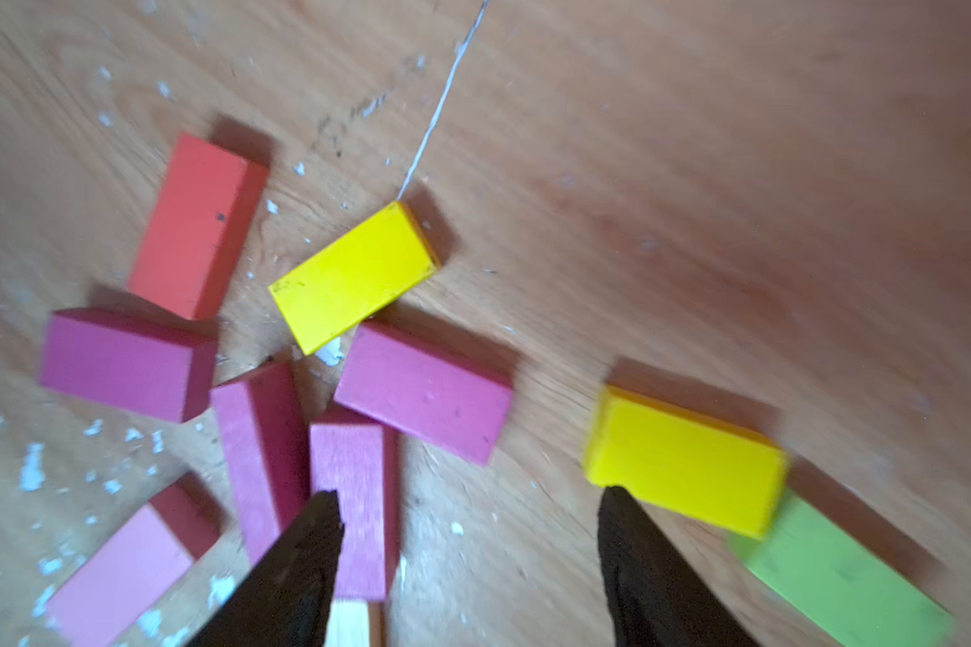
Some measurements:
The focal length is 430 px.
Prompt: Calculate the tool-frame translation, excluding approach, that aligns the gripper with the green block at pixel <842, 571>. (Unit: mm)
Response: Right 123 mm and down 61 mm

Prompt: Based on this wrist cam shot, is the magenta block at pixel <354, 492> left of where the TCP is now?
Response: Yes

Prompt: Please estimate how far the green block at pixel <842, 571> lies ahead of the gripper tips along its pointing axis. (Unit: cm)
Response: 2.6 cm

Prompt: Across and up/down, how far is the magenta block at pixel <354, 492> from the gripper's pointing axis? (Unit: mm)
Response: Left 45 mm and down 53 mm

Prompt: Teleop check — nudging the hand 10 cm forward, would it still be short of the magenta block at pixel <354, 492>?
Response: No

